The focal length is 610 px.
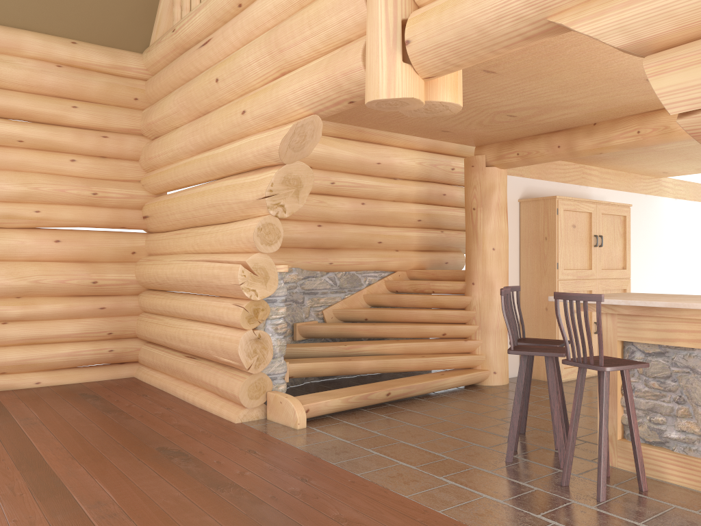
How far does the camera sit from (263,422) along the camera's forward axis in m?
5.80

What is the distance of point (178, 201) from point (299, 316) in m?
2.03

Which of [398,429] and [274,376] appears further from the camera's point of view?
[274,376]

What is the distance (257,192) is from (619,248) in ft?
18.6

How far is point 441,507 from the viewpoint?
377 centimetres

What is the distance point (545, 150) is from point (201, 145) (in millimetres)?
3888

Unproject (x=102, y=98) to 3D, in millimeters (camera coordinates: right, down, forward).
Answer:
(-3243, -2151, 7933)

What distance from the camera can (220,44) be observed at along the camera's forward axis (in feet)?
20.8

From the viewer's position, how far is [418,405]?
655 cm

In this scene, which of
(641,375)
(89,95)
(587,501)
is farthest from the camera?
(89,95)

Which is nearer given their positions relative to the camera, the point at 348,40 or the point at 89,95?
the point at 348,40

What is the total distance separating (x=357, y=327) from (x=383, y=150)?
2.52 m

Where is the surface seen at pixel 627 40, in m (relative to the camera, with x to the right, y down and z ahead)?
(1.27, -1.02, 2.79)

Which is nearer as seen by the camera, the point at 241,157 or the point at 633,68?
the point at 633,68

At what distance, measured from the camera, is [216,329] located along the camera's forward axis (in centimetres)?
626

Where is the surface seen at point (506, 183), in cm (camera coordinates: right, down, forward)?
(201, -102, 780)

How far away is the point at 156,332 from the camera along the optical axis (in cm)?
760

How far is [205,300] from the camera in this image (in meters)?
6.56

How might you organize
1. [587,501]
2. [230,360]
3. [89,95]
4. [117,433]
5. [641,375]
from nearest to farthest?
[587,501]
[641,375]
[117,433]
[230,360]
[89,95]

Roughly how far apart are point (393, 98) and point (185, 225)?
13.4 feet

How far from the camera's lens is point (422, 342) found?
744 cm

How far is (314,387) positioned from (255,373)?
180 cm

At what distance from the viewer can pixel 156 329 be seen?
7616mm
